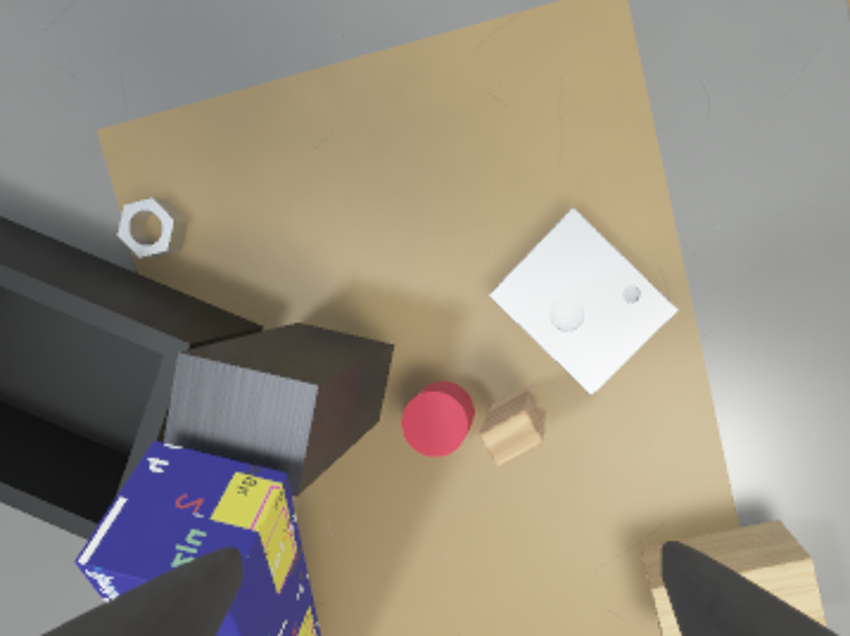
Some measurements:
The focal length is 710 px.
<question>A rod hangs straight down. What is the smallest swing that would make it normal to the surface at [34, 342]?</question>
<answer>about 0 degrees</answer>
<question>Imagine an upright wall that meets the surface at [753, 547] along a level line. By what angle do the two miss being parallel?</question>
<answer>about 0 degrees</answer>
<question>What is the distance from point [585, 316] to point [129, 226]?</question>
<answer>about 22.2 cm</answer>
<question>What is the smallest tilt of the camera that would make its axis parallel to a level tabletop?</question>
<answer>about 78 degrees</answer>
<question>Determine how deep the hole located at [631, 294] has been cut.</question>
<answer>about 0.6 cm</answer>
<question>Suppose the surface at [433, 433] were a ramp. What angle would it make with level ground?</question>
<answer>about 0 degrees</answer>
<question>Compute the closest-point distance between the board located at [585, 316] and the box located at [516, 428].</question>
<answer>about 1.8 cm</answer>
